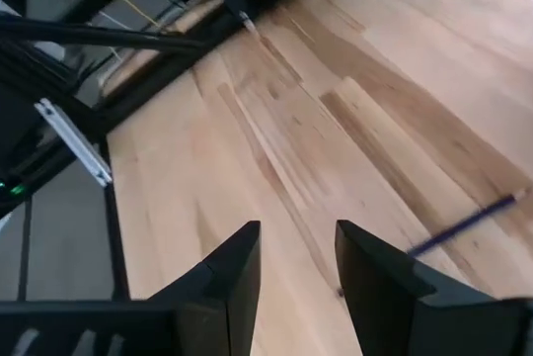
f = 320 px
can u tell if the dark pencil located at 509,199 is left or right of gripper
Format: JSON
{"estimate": "right"}
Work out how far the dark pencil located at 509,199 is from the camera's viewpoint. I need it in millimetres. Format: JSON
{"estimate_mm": 253}
